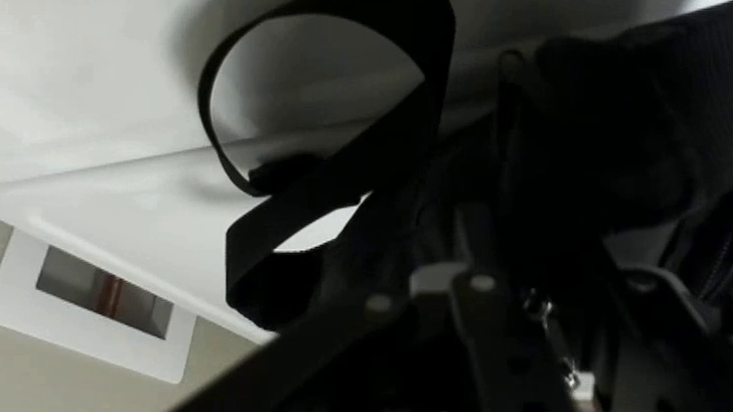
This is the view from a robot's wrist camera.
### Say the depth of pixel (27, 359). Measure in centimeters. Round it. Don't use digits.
Seventy centimetres

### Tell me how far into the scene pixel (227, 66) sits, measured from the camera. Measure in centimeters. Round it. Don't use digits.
Thirty-five centimetres

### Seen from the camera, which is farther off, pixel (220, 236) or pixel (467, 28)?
Pixel (220, 236)

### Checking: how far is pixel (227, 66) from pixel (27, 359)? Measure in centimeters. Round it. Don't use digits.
Forty-eight centimetres

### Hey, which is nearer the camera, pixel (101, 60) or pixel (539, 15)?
Pixel (539, 15)

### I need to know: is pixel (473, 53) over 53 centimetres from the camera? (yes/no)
No

